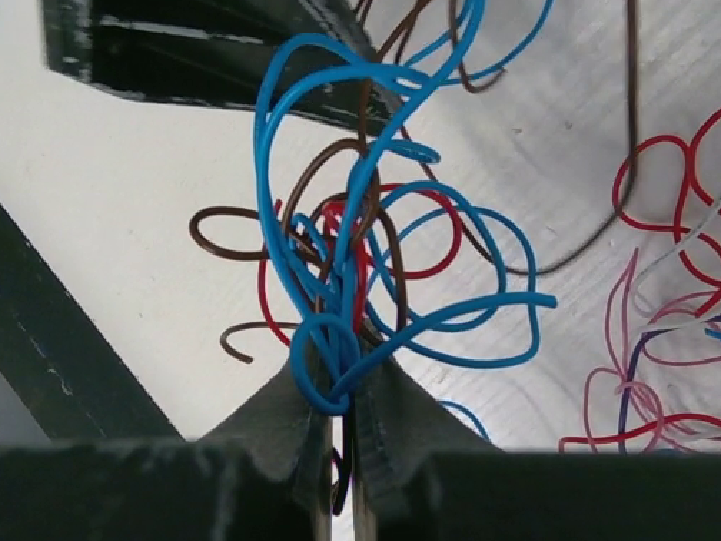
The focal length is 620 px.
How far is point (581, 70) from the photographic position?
19.3cm

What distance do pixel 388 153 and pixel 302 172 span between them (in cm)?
4.3

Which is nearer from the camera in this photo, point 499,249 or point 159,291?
point 499,249

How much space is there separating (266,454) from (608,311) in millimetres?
170

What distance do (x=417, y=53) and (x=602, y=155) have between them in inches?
2.89

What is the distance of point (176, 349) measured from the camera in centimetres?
34.0

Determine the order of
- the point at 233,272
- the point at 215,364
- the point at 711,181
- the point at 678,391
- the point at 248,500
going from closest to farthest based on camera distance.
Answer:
the point at 248,500
the point at 711,181
the point at 678,391
the point at 233,272
the point at 215,364

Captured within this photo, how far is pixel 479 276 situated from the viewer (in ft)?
0.764

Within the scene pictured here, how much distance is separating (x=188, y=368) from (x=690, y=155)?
0.264 meters

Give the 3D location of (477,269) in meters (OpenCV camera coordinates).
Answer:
(0.044, 0.000, 0.233)

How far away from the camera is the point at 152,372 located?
36.0 cm

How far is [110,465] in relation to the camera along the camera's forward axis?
33mm

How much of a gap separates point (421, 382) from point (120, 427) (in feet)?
0.753

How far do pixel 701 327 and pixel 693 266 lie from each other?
0.020 meters

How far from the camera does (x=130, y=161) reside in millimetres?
315

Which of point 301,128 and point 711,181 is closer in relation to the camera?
point 711,181

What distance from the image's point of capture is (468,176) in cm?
22.3

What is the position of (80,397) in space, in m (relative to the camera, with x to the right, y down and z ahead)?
(-0.187, 0.085, 0.410)

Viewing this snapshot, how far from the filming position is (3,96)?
1.178ft

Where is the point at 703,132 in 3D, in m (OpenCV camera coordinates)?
(0.101, -0.041, 0.181)

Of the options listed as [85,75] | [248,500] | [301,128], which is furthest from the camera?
[301,128]

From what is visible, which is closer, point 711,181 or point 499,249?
point 711,181

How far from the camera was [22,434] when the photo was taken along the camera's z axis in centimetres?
47.6
